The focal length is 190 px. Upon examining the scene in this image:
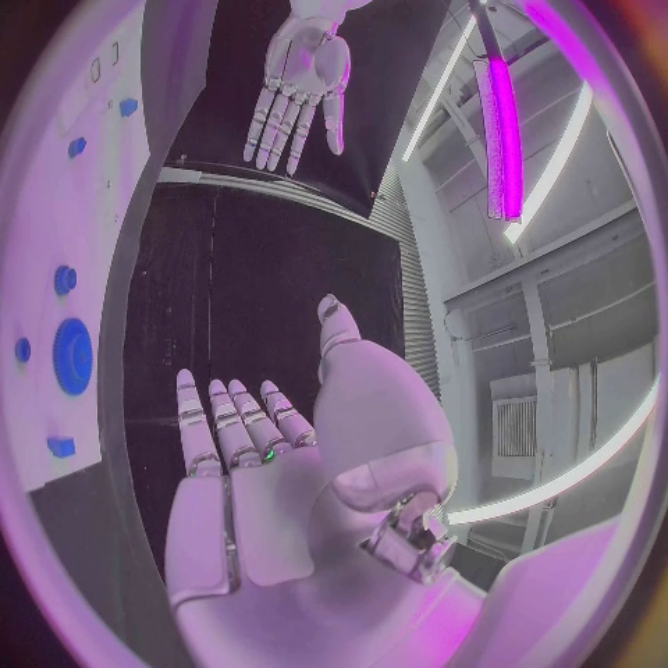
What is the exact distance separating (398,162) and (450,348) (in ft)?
5.71

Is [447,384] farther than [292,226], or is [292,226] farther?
[447,384]

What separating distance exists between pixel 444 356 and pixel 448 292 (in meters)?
0.60

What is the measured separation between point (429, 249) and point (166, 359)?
2.12m

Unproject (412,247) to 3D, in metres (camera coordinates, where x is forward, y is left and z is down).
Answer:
(1.508, -0.761, -0.617)

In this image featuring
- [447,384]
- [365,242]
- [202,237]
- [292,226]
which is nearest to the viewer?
[202,237]

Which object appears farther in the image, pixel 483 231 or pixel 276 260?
pixel 483 231

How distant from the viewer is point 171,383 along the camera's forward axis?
1.789 ft

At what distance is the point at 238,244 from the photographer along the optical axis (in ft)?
2.30

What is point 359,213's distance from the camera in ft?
3.95

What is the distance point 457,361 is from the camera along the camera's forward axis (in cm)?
163.6

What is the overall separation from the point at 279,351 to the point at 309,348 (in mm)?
130

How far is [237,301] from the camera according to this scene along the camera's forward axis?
68.9cm

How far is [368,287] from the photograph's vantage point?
1012mm

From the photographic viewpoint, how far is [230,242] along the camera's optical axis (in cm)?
68.5

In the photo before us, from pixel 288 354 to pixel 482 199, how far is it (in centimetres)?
286.9

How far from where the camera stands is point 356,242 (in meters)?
1.01

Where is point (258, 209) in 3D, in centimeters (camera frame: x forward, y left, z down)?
(75.1, 31.5, -45.2)

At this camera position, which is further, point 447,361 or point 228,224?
point 447,361

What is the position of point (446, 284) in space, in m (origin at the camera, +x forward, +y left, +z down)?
(1.738, -1.261, -0.415)

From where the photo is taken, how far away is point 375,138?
2.993 ft

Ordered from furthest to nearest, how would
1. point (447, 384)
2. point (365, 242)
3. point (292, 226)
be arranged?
1. point (447, 384)
2. point (365, 242)
3. point (292, 226)

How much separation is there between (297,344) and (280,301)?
161mm
